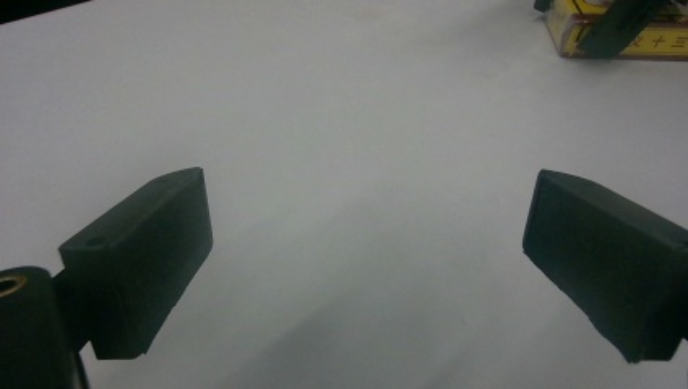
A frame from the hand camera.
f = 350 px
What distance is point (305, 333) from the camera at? The distance between the lens and point (305, 333) is 120 mm.
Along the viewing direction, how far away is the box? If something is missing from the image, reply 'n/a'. From where the picture was taken, the box is about 221 mm away.
